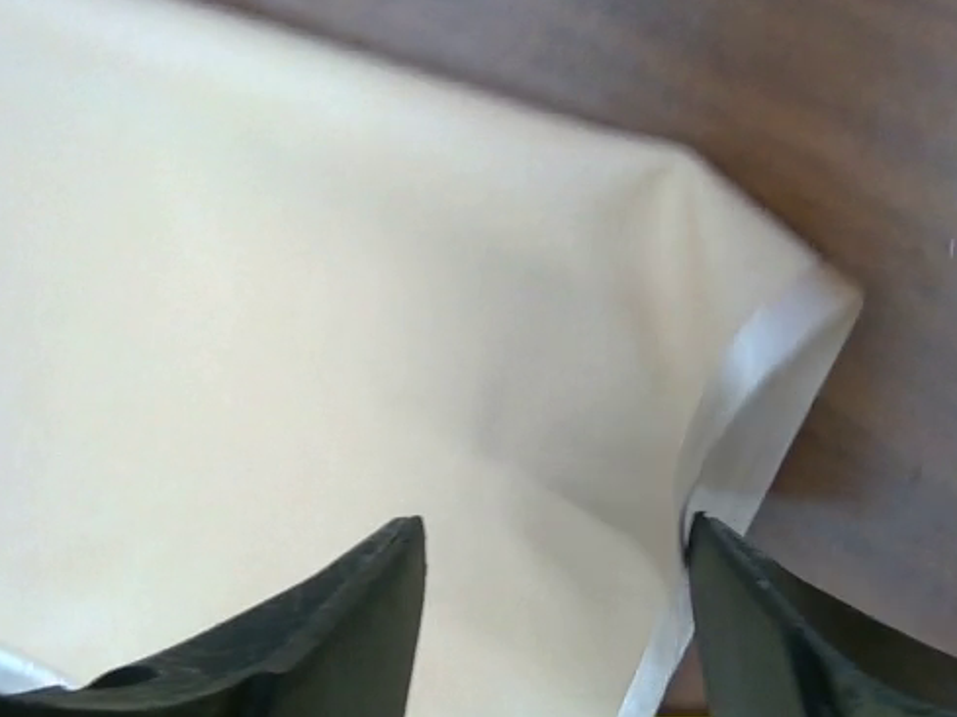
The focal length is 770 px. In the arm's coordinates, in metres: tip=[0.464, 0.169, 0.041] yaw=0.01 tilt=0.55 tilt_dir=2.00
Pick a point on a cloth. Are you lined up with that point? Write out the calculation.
Cloth: pixel (269, 290)
Spot straight below the gripper: (584, 476)
Offset right in the image: about -0.074 m
Offset up in the image: about 0.039 m
Image right, in the arm's axes = (cos(yaw), sin(yaw)) = (cos(0.01), sin(0.01)) = (1.000, 0.010)
Image up, in the arm's axes = (-sin(yaw), cos(yaw)) = (-0.010, 1.000)
Move = offset right * image right + offset up * image up = -0.074 * (1.000, 0.010) + 0.039 * (-0.010, 1.000) = (-0.074, 0.038) m
Target = tip + move = (0.464, 0.169) + (-0.074, 0.038) = (0.390, 0.207) m
Length of the move = sqrt((-0.074)^2 + 0.038^2) = 0.083 m
Lined up (within 0.02 m)? 0.083 >= 0.02, so no
